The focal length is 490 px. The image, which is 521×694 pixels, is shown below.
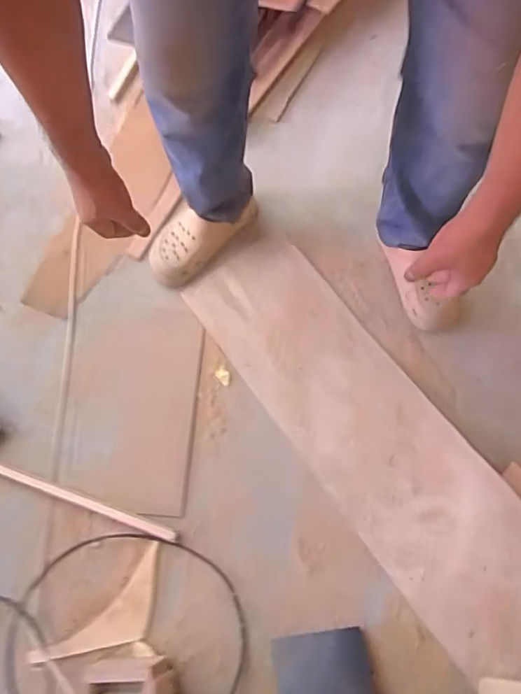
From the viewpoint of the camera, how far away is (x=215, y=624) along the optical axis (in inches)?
31.76

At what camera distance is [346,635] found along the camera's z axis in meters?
0.786

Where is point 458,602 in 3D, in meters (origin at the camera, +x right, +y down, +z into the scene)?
(0.319, 0.412, 0.797)

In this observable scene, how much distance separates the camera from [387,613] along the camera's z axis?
80.4cm

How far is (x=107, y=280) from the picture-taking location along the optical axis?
3.267ft

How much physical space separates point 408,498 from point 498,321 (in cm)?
38.3

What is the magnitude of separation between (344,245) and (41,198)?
25.81 inches

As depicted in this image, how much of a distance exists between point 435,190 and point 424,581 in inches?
24.49

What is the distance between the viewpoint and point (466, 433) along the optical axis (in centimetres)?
87.6

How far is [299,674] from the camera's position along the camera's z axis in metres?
0.757

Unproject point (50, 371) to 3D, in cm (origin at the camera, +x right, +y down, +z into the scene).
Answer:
(-39.9, 4.6, 94.0)

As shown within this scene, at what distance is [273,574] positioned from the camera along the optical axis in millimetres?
827

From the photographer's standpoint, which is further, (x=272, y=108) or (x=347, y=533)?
(x=272, y=108)

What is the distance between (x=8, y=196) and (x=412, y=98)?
2.769ft

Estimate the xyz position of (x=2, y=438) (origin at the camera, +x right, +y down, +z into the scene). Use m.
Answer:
(-0.471, 0.167, 0.902)

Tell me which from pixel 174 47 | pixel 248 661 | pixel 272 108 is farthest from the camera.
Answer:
pixel 272 108

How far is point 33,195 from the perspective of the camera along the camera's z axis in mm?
1066

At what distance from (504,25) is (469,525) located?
709mm

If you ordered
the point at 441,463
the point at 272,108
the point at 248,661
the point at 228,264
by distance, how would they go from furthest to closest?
the point at 272,108, the point at 228,264, the point at 441,463, the point at 248,661

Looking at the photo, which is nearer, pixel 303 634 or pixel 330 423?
pixel 303 634

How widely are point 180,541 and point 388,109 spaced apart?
38.41 inches

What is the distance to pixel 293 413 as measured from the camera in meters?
0.908

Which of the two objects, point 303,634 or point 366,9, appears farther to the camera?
point 366,9
